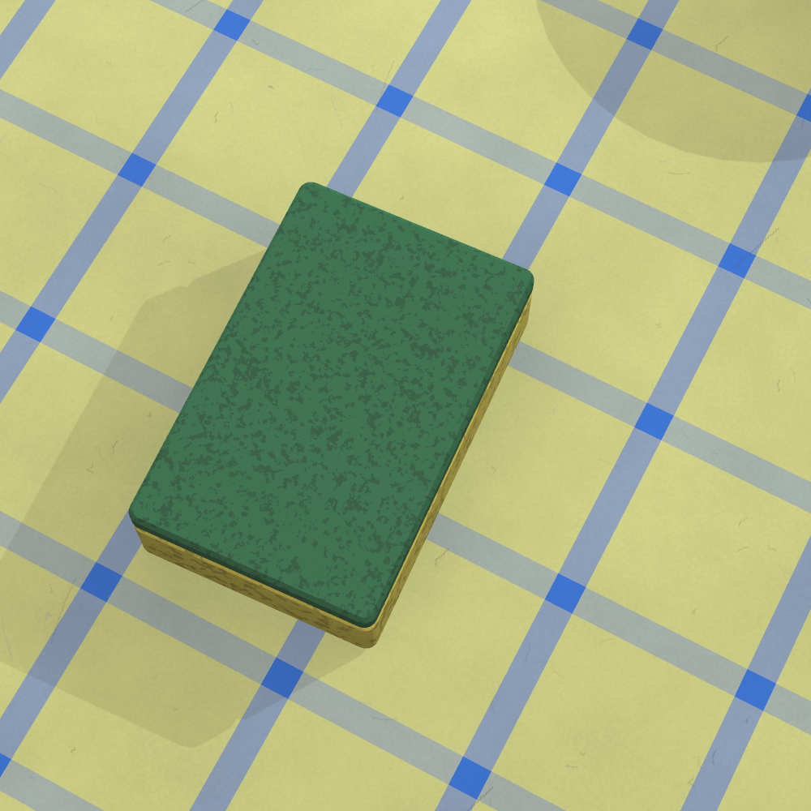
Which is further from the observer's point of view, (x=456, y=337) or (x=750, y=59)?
(x=750, y=59)

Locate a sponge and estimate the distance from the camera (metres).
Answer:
(334, 414), 0.413 metres

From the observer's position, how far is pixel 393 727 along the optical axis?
415mm

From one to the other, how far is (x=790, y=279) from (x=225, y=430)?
145mm

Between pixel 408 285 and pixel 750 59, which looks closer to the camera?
pixel 408 285

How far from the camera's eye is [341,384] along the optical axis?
416 mm

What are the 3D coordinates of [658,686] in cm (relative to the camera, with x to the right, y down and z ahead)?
(5.7, 6.3, 41.8)

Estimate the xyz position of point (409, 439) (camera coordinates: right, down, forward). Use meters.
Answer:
(0.001, 0.007, 0.411)

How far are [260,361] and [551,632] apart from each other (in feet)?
0.296

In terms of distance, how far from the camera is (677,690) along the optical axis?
41.8 centimetres

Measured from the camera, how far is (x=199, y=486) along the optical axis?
0.407 m

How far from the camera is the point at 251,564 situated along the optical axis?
40.1 cm

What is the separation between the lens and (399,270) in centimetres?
42.6

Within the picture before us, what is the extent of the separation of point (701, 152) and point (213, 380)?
0.140 m

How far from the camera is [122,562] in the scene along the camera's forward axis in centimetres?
42.8

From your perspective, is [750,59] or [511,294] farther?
[750,59]

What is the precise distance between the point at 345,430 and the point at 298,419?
0.011 metres

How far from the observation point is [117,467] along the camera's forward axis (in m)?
0.437
